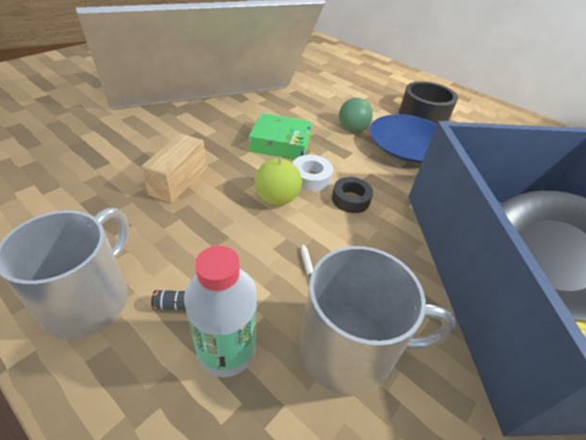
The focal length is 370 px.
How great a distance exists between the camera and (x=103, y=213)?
0.347 metres

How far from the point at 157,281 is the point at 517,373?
33.9 cm

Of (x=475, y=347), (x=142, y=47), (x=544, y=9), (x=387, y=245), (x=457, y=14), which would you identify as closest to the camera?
(x=475, y=347)

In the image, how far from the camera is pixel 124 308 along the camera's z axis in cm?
36.3

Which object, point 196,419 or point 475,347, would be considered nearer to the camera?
point 196,419

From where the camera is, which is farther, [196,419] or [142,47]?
[142,47]

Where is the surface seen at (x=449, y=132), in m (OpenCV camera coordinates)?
(0.178, -0.099, 0.416)

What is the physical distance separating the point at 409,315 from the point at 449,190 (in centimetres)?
16.6

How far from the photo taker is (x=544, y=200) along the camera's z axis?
40.4cm

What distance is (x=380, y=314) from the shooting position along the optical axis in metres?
0.360

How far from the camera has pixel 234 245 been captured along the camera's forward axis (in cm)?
43.1

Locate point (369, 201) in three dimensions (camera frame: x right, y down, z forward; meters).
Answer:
(0.102, -0.024, 0.485)

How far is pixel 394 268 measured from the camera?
315 millimetres

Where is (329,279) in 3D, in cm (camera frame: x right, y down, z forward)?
(3.3, 5.5, 33.8)

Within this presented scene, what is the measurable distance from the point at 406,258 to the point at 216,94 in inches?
18.02

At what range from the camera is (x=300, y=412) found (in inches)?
12.12

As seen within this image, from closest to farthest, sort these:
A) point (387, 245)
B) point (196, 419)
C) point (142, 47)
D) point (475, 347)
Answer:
point (196, 419) < point (475, 347) < point (387, 245) < point (142, 47)

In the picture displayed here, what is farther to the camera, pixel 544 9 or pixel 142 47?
pixel 544 9

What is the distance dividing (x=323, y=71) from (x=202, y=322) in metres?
0.679

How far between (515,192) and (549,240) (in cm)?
13.7

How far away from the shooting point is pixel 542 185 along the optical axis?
0.501 meters

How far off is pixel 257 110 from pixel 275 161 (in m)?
0.234

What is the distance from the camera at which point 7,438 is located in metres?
1.057
